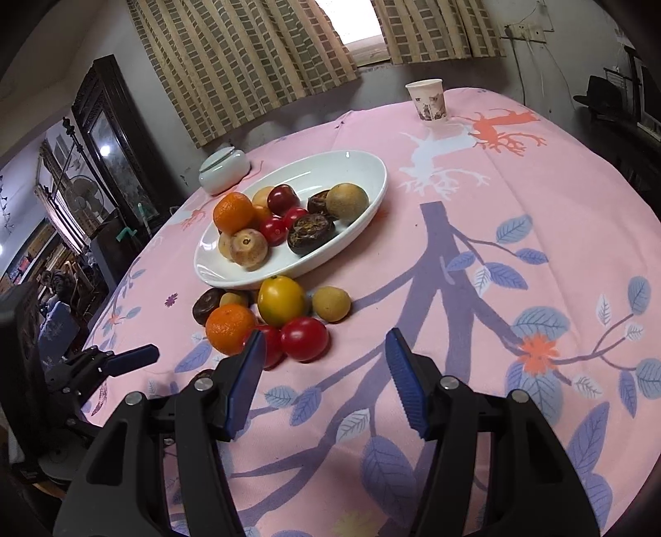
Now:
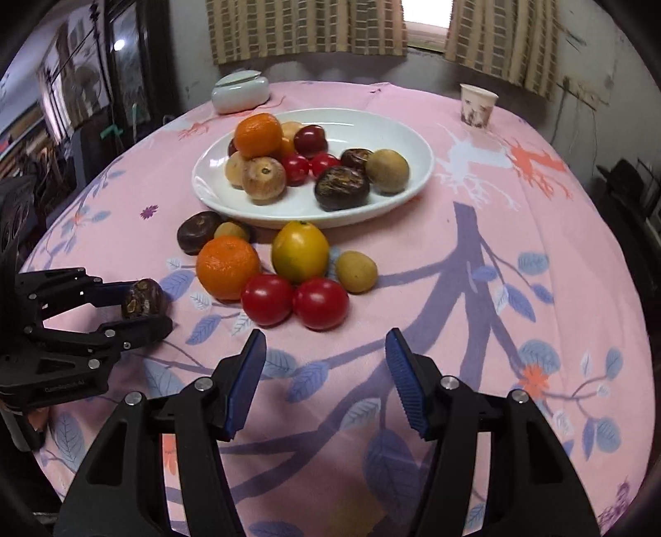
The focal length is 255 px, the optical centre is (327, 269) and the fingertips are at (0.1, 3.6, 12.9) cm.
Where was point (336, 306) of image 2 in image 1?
[316, 337]
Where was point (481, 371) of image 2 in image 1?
[469, 361]
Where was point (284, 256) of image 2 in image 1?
[265, 309]
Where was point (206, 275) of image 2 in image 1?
[213, 339]
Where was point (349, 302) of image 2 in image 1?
[328, 331]
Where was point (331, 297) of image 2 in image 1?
[310, 331]
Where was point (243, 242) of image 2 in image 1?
[238, 306]
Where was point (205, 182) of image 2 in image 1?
[203, 266]
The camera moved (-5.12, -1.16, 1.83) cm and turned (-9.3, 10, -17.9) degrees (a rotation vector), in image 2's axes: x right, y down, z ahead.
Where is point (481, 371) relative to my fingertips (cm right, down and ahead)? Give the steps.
Same point in image 1: (469, 361)
Lens distortion: too large to triangulate
Depth ~ 12.5 cm
Right of the camera ~ 9.4 cm
Down from the camera ~ 6.2 cm
Offset = (right, down, depth) - fingertips = (9.4, 6.2, 12.5) - (0.1, 3.6, 12.9) = (9.3, 2.6, -0.4) cm
Would closing now pinch that exact spot? no
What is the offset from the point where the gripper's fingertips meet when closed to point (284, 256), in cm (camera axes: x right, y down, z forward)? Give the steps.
Same point in image 1: (265, 309)
Lens distortion: small
Without the rotation = (265, 309) rotated by (9.3, -10, 17.9) degrees = (213, 240)
Disparity in x = 213 - 284 = -71 px
Pixels from centre = 213 - 327 = -114 px
Depth = (focal length * move right - pixels from centre * move ahead) / disparity = (255 * (-5.12) - (-114) * 1.83) / (-71) = (-1305.6 - (-208.62)) / (-71) = -1096.98 / (-71) = 15.5 cm
Right of the camera = (x - centre x) * depth / focal length = (284 - 327) * 15.5 / 255 = -2.6 cm
Down from the camera = (y - centre y) * depth / focal length = (256 - 269) * 15.5 / 255 = -0.8 cm
Offset = (right, down, depth) - fingertips = (-2.6, -0.8, 15.5) - (0.1, 3.6, 12.9) = (-2.7, -4.4, 2.6) cm
Would closing now pinch that exact spot? no
